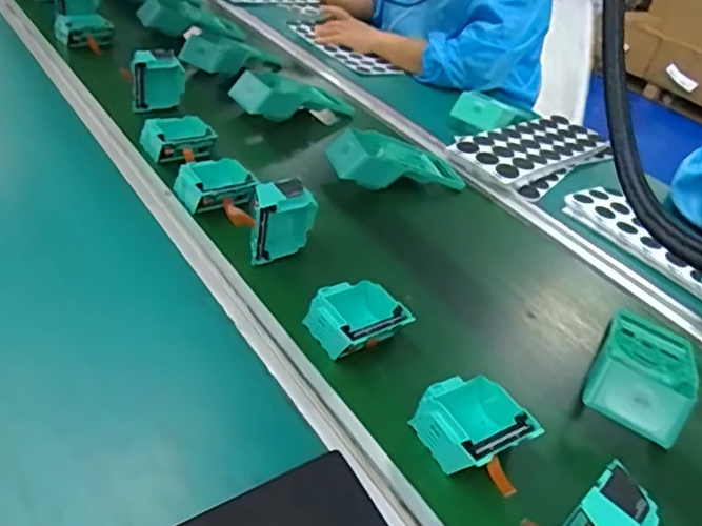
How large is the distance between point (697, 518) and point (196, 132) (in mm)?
659

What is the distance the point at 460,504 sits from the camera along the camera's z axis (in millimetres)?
452

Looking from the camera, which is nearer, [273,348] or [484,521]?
[484,521]

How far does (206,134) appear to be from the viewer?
2.485ft

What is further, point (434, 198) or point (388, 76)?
point (388, 76)

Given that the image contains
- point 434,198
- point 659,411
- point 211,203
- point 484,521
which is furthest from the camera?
point 434,198

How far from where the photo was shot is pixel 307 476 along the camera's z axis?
419 mm

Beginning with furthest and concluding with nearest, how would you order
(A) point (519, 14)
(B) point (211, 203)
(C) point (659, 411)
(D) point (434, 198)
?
(A) point (519, 14) → (D) point (434, 198) → (B) point (211, 203) → (C) point (659, 411)

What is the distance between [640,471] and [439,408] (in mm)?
184

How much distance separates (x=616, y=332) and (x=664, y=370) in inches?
2.21

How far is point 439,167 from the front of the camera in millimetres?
852

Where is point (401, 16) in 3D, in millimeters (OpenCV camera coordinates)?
(109, -535, 1297)

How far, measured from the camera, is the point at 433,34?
1153mm

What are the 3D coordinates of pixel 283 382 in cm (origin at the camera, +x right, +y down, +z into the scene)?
(-5.6, 10.0, 49.9)

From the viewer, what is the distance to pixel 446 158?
89.5 cm

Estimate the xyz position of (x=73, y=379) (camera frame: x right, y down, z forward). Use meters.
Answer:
(-0.439, 0.184, 0.947)

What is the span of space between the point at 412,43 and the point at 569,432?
36.14 inches

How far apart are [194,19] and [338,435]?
0.97 meters

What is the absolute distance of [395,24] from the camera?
4.301 feet

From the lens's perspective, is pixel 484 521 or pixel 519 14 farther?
pixel 519 14

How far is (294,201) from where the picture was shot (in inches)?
24.04

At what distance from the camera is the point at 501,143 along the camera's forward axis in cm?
91.7

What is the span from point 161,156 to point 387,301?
371mm
